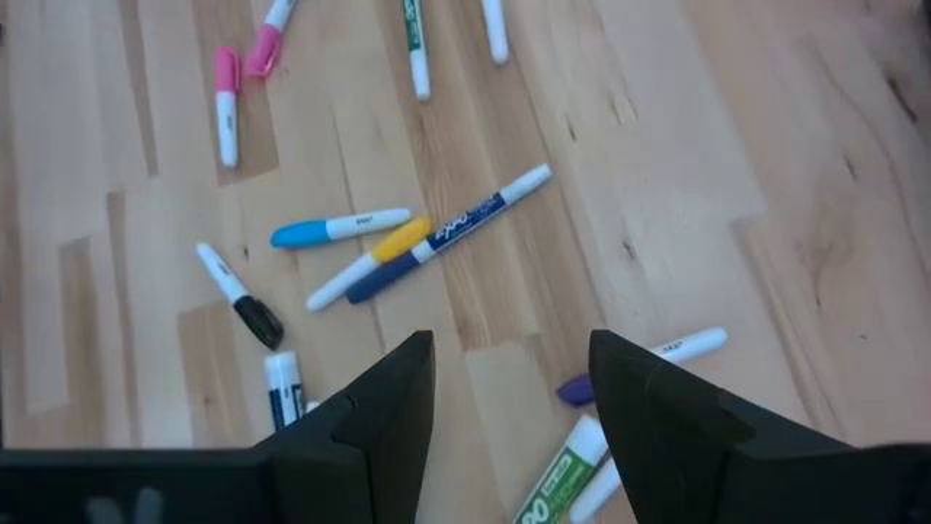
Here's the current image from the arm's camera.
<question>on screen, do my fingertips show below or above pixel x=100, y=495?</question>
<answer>above</answer>
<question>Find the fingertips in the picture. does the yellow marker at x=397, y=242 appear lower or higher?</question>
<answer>higher</answer>
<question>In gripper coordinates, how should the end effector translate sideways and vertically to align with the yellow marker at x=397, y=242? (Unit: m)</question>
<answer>left by 0.050 meters; down by 0.028 meters</answer>
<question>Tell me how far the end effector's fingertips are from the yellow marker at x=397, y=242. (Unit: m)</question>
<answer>~0.171 meters</answer>
